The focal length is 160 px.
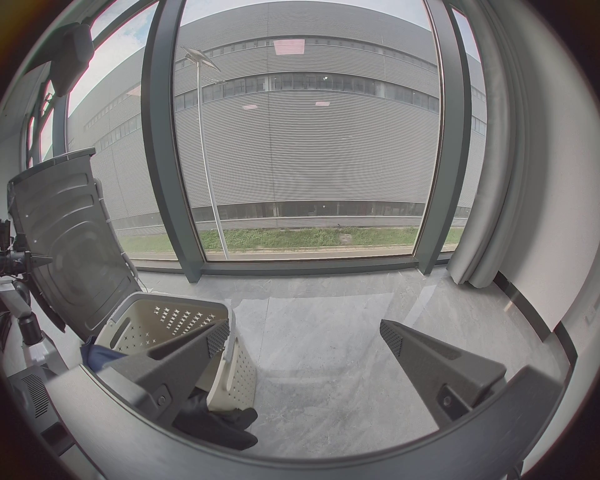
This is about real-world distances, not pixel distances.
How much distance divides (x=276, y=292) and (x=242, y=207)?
1.613ft

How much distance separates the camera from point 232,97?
0.565m

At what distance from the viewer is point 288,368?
49.5 cm

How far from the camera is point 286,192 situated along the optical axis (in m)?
0.807

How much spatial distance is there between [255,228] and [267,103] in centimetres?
63.5

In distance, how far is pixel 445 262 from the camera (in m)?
0.955

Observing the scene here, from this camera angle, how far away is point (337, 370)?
482mm

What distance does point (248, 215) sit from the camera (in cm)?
85.8

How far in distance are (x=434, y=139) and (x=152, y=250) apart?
197.4 cm

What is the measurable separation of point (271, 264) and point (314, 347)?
54.5cm

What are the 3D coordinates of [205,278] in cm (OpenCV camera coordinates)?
(-59.9, 24.7, 92.3)

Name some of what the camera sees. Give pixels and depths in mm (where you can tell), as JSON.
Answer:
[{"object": "basket", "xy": [162, 312], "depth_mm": 376}, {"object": "pale curtain", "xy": [501, 187]}]

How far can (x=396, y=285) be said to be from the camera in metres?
0.842

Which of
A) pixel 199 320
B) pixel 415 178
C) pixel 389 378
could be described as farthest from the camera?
pixel 415 178

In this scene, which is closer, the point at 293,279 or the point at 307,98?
the point at 307,98

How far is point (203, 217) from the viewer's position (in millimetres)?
851

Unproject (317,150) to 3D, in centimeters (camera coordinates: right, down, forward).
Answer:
(8.2, -42.2, 70.8)

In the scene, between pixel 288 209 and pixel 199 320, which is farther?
pixel 288 209
